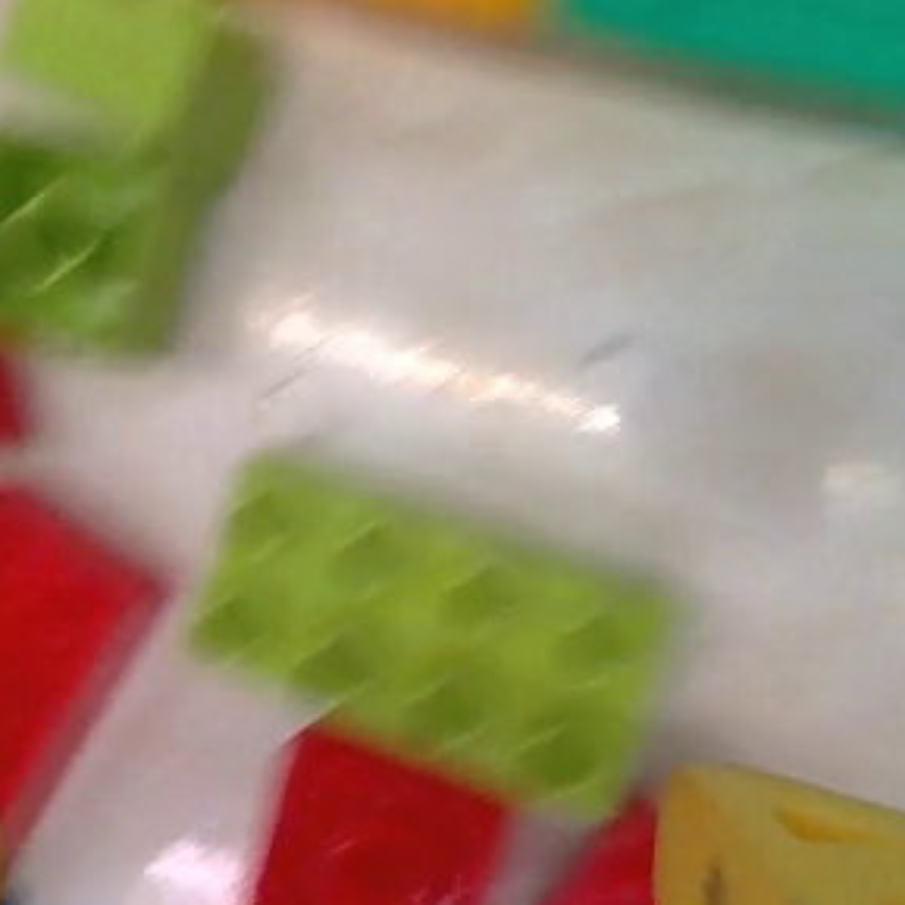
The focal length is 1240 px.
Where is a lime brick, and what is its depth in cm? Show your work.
Location: (490, 659)
Edges: (218, 566), (645, 712)
Apparent size = sqrt((645 - 218)^2 + (712 - 566)^2) = 451 px
Physical size ≈ 6.2 cm
Distance = focal length * physical size / apparent size = 1240 * 6.2 / 451 = 17.0 cm
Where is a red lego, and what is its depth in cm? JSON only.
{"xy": [377, 862], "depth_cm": 16.7}
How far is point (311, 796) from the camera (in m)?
0.171
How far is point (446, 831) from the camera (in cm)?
16.5
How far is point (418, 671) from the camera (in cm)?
16.8
